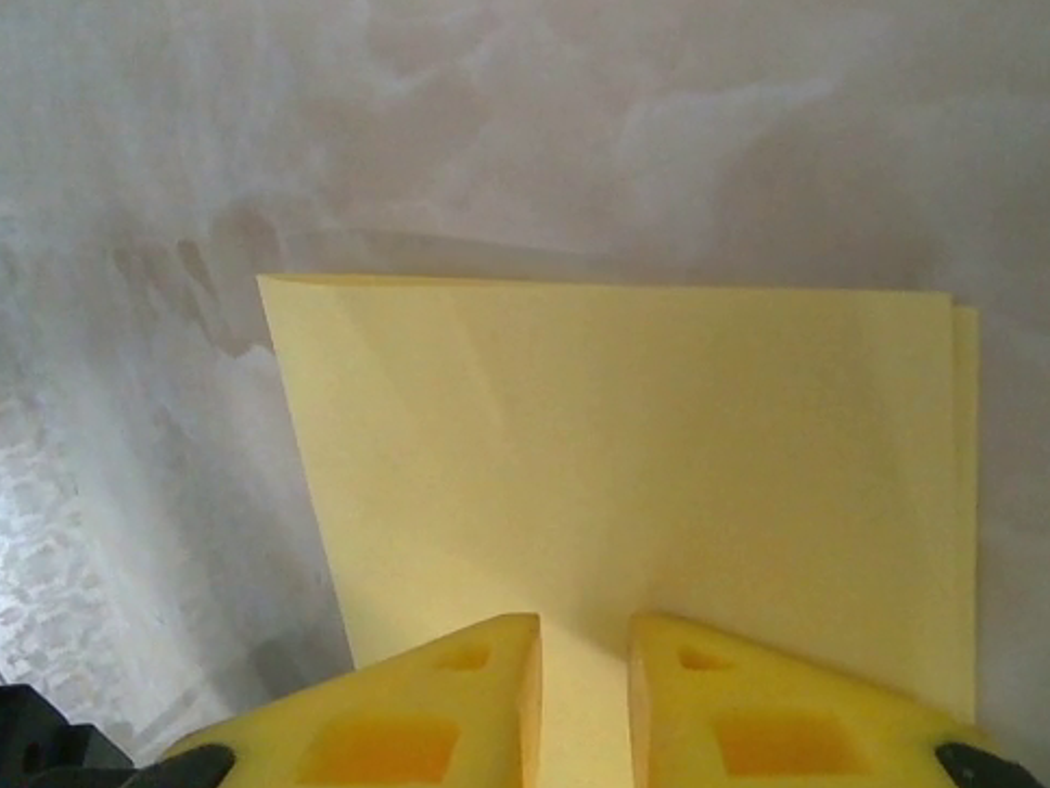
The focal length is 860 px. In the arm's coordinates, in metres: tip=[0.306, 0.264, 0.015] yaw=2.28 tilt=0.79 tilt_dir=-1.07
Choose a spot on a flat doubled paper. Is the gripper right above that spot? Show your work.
Flat doubled paper: at (628, 456)
Where the gripper would land: (610, 643)
Gap right in the picture ~ 0.002 m
Gap up in the picture ~ 0.024 m
Picture right, in the arm's axes = (cos(yaw), sin(yaw)) = (cos(2.28), sin(2.28)) = (-0.651, 0.759)
Picture up, in the arm's axes = (-sin(yaw), cos(yaw)) = (-0.759, -0.651)
Move = gap right * picture right + gap up * picture up = 0.002 * (-0.651, 0.759) + 0.024 * (-0.759, -0.651) = (-0.020, -0.014) m
Target = tip + move = (0.306, 0.264) + (-0.020, -0.014) = (0.286, 0.250) m
Length of the move = sqrt((-0.020)**2 + (-0.014)**2) = 0.024 m
Lined up (within 0.02 m)? 0.024 >= 0.02, so no
